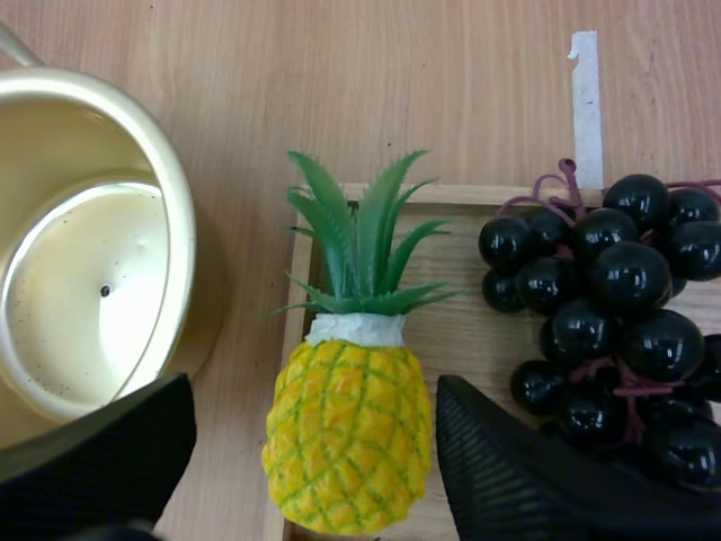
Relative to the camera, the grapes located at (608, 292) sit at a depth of 13 cm.
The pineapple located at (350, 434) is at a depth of 13 cm.
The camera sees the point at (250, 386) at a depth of 21 cm.
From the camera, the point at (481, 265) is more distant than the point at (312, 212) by 4 cm.
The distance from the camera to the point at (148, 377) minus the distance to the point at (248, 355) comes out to -7 cm.
